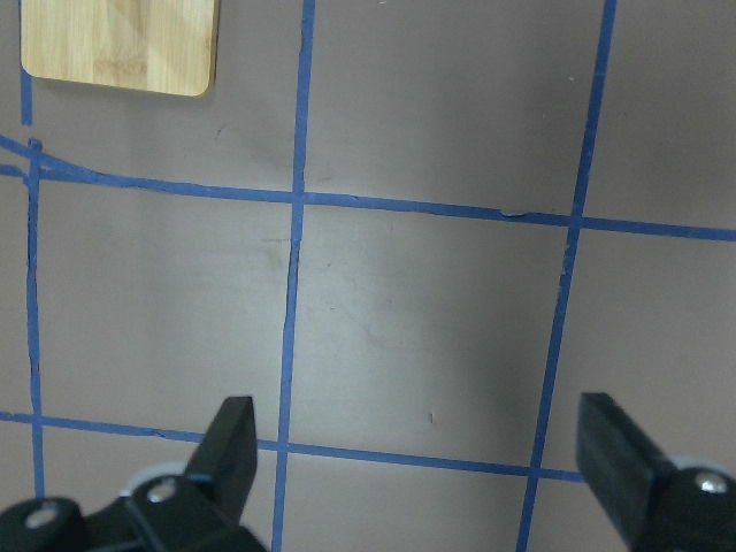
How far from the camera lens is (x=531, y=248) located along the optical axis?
0.466 meters

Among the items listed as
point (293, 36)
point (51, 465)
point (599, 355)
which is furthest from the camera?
point (51, 465)

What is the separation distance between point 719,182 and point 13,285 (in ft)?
2.059

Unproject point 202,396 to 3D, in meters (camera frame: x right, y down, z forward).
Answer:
(-0.164, 0.115, 0.506)

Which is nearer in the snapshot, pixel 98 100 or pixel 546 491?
pixel 98 100

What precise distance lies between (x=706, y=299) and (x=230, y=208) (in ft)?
1.388

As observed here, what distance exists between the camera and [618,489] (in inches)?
4.70

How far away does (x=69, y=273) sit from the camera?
48.7 centimetres

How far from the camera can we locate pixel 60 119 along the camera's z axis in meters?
0.460

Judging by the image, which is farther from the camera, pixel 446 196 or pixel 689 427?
pixel 689 427

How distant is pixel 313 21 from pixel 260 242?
0.618ft

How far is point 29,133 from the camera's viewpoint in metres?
0.464

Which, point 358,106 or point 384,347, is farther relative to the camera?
point 384,347

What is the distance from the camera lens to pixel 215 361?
1.635 feet

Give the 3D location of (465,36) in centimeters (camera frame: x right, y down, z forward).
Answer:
(7.1, -19.2, 43.4)

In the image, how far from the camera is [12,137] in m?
0.465

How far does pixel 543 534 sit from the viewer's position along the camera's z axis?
1.706 feet

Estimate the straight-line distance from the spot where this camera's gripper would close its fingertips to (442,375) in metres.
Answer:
0.341

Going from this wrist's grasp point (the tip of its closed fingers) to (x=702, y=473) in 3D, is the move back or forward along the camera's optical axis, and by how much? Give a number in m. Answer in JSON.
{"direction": "back", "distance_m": 0.058}

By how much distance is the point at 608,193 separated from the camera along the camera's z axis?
1.490ft

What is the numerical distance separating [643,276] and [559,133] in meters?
0.144

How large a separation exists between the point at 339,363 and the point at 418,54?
0.276 metres

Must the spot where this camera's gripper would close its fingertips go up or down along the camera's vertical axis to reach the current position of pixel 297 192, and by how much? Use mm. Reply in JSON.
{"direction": "up", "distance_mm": 109}

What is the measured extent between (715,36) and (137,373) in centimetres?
57.5

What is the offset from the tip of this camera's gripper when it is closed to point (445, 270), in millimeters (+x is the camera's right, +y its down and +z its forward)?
(49, -41, 314)

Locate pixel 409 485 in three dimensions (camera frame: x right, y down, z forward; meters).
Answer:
(0.031, 0.203, 0.515)

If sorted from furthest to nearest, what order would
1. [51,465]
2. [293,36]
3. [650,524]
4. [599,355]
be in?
[51,465] → [599,355] → [293,36] → [650,524]
